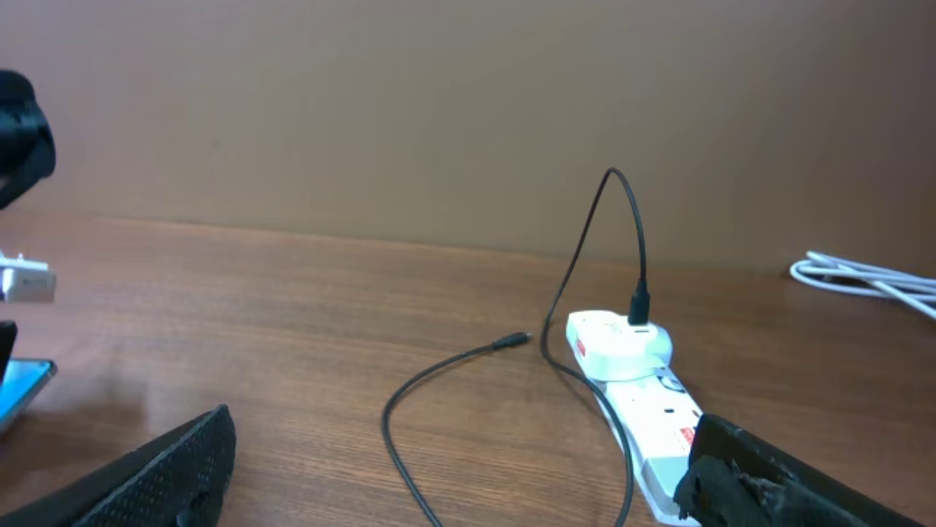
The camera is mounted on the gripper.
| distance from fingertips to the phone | 15.4 inches |
